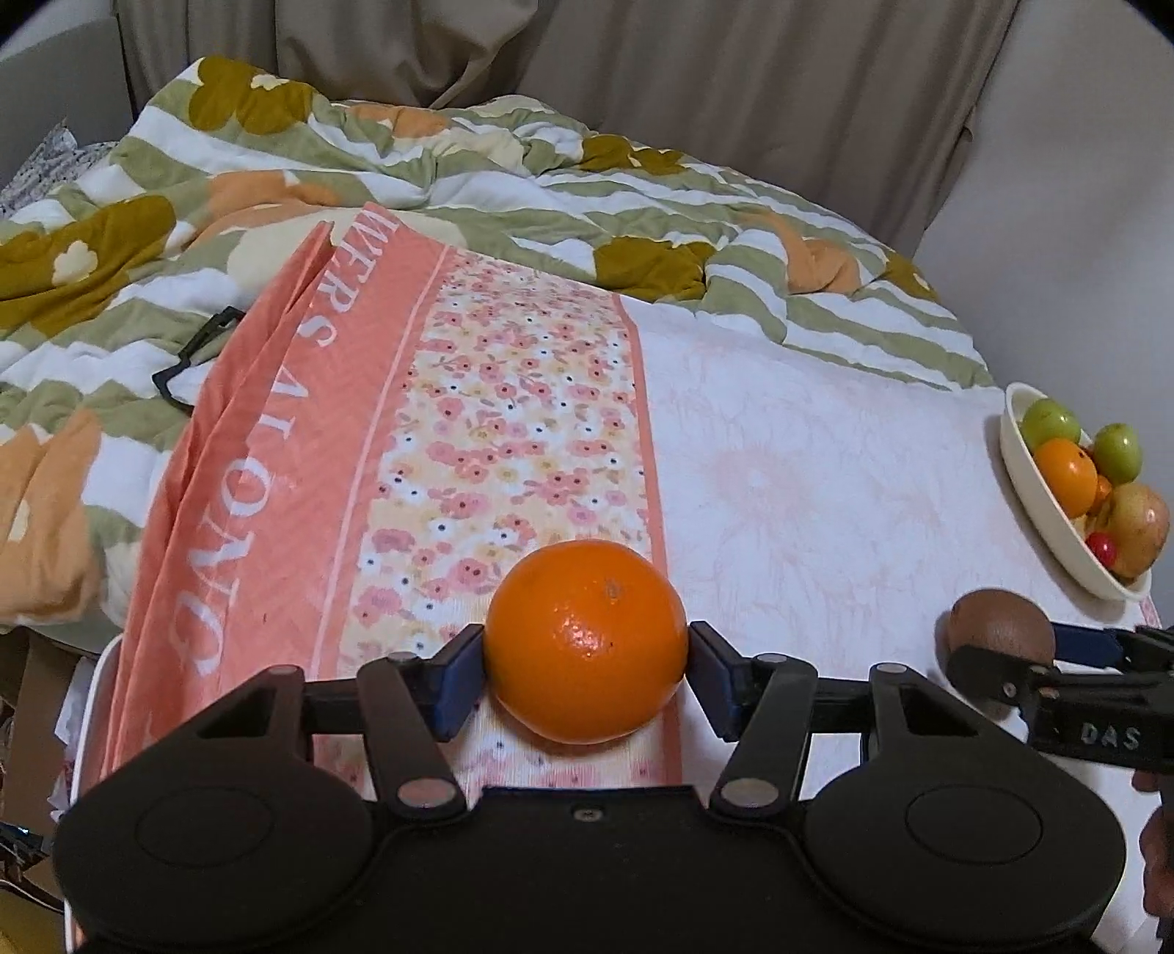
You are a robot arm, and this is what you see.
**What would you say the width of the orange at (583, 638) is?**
Roughly 2.1 inches.

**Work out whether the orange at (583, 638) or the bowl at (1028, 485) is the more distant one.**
Looks like the bowl.

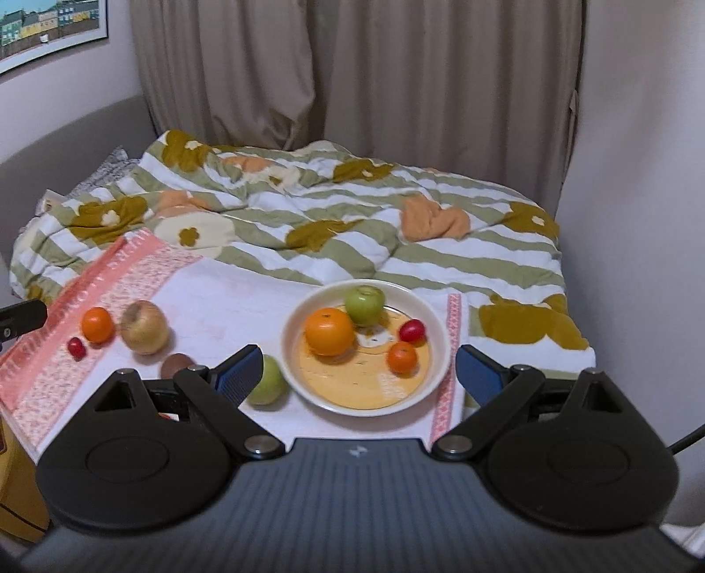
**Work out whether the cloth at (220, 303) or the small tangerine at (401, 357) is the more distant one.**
Looks like the cloth.

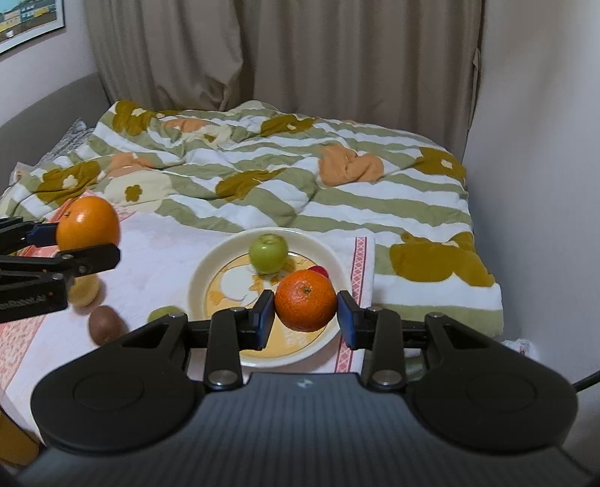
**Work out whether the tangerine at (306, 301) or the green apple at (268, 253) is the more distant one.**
Looks like the green apple.

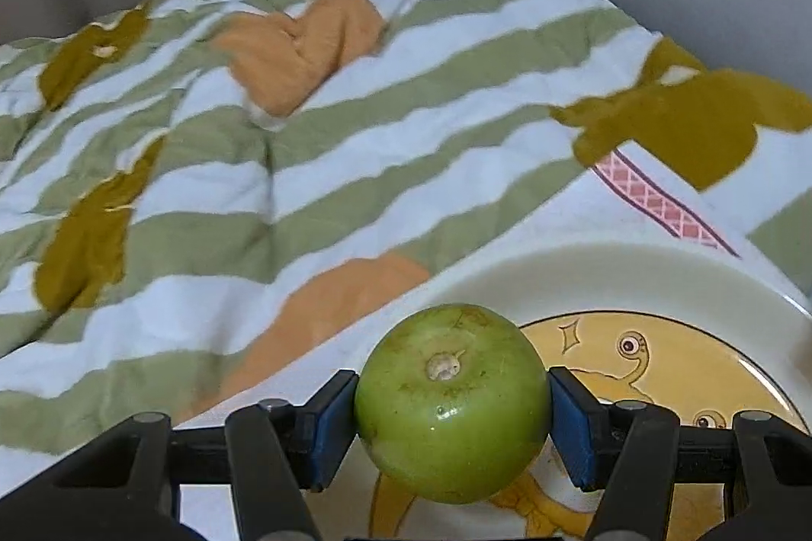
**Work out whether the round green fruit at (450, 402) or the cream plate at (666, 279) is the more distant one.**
Looks like the cream plate.

